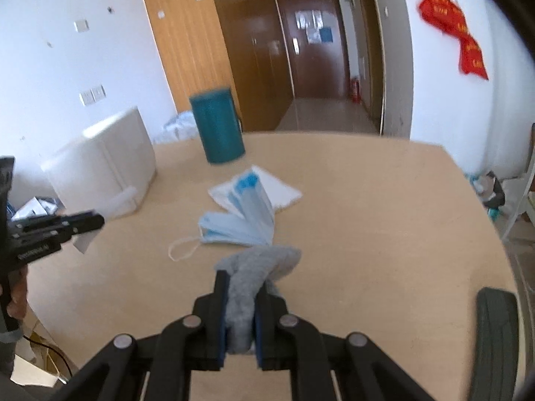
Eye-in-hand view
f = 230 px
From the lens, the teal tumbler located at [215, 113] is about 38.9 cm away.
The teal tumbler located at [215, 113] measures 8.1 cm across.
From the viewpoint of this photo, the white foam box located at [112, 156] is 32.7 cm away.
